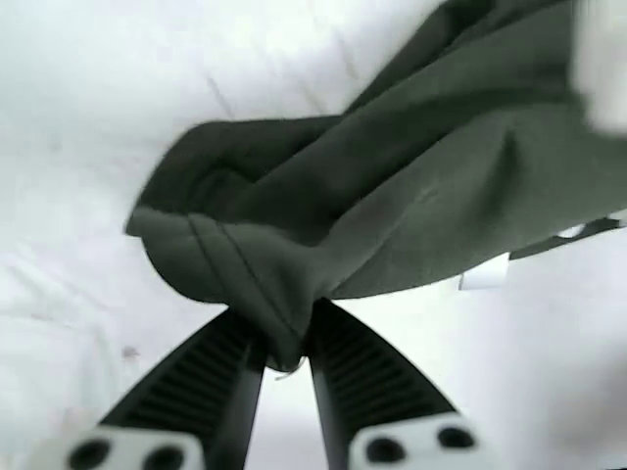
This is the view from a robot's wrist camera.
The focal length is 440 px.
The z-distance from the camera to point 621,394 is 25 cm.
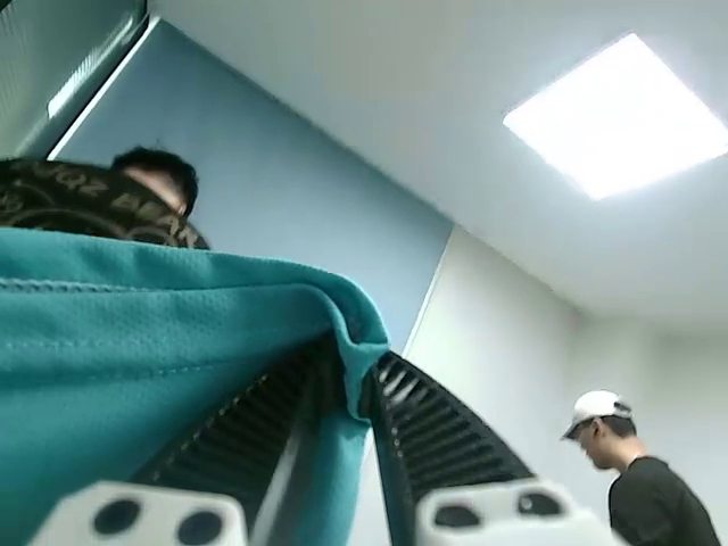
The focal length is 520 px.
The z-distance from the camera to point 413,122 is 198 cm.
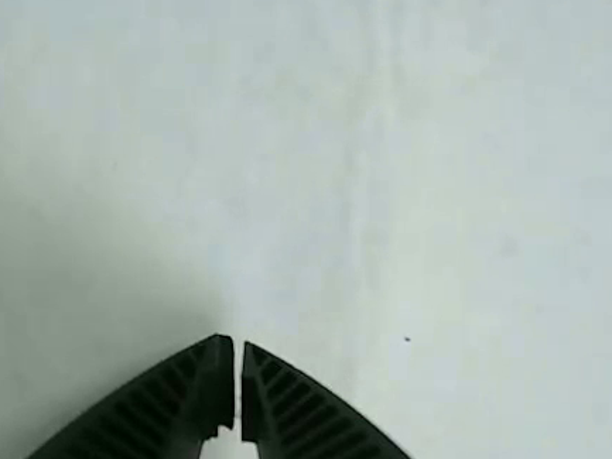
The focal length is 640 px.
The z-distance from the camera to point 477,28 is 14 cm.
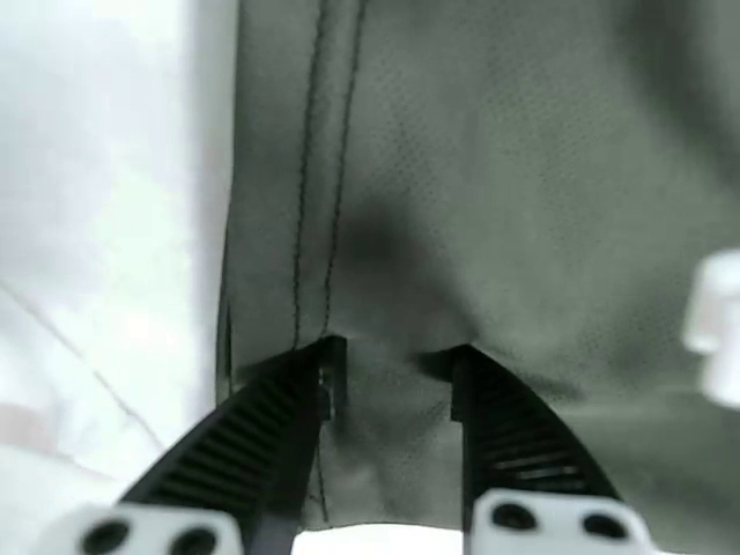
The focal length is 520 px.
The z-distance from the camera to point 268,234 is 11 cm.
